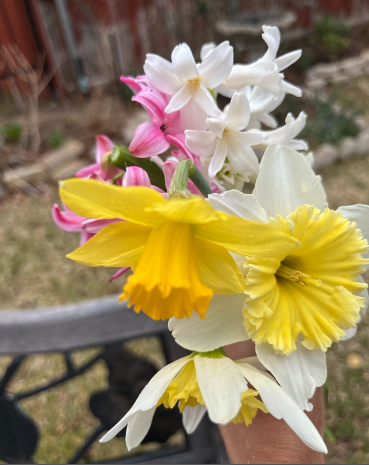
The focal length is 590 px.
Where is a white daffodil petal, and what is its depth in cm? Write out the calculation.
Position in the image: (283, 407)
Edge pixels: (241, 363), (326, 452)
Size in the image = sqrt((326 - 241)**2 + (452 - 363)**2) = 123 px
Physical size ~ 4.6 cm
Depth = focal length * physical size / size in the image = 590 * 4.6 / 123 = 22.1 cm
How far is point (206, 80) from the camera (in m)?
0.247
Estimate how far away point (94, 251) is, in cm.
22.6
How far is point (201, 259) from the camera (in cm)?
22.5
